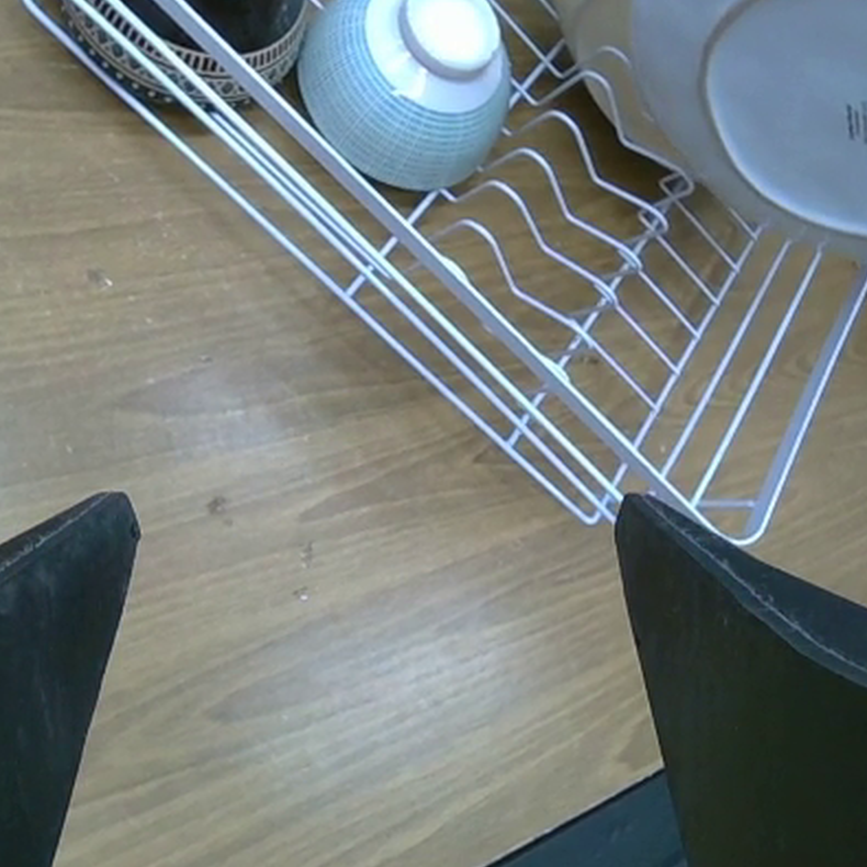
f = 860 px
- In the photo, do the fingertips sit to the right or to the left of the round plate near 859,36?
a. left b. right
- a. left
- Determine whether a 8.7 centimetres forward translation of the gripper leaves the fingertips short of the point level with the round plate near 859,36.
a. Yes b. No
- a. Yes
